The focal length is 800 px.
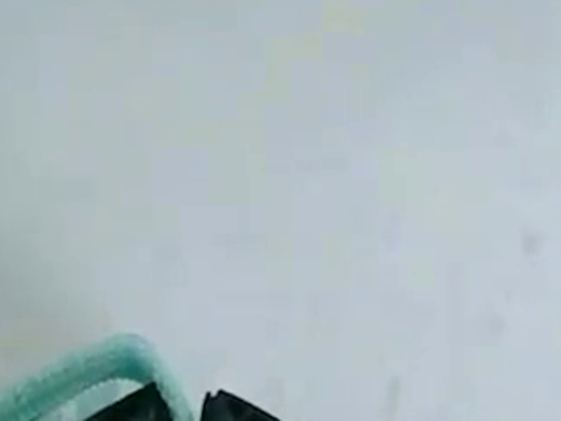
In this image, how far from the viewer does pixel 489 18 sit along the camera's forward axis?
39.3cm

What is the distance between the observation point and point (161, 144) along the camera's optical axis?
0.363 meters

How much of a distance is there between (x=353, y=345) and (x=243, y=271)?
0.181 feet

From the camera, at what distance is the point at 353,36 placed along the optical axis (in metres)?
0.387

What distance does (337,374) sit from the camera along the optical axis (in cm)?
32.7

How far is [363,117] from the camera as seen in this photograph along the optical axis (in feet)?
1.219

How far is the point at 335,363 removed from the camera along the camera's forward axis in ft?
1.077

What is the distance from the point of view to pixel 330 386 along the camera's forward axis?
0.325 metres

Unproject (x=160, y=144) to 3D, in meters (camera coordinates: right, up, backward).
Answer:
(-0.054, 0.030, -0.363)

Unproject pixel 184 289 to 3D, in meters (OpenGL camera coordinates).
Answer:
(-0.040, -0.033, -0.338)

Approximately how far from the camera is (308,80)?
14.87 inches

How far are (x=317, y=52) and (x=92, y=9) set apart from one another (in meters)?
0.110

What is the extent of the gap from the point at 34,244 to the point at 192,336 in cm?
8.1

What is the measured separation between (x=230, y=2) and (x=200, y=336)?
0.164 m

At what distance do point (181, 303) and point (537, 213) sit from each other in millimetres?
156

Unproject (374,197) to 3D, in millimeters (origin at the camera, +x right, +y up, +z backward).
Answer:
(40, 5, -357)

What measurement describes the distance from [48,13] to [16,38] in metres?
0.020

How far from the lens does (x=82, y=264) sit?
13.38 inches
